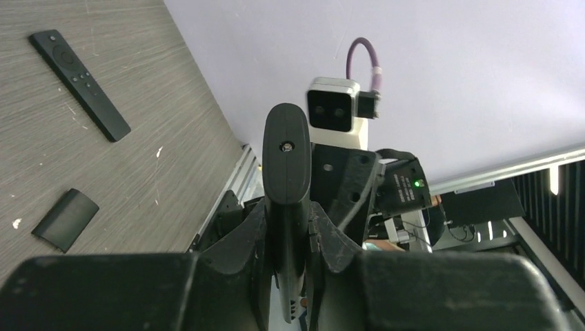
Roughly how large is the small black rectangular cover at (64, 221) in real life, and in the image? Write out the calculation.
True size ≈ 6.0 cm
Edges: (49, 242), (84, 195)
Apparent size = √((84 - 49)² + (242 - 195)²) = 59 px
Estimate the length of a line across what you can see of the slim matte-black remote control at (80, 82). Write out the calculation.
True size ≈ 3.7 cm
Edges: (70, 91), (91, 74)
Apparent size = √((91 - 70)² + (91 - 74)²) = 27 px
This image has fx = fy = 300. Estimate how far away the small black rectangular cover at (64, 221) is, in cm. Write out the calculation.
Distance from the camera = focal length · true size / apparent size = 300 · 6.0 / 59 = 30.5 cm
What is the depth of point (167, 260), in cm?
3.4
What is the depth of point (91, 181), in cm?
37.0
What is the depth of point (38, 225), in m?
0.30
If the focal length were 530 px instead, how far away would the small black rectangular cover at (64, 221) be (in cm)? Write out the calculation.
Distance from the camera = focal length · true size / apparent size = 530 · 6.0 / 59 = 53.9 cm
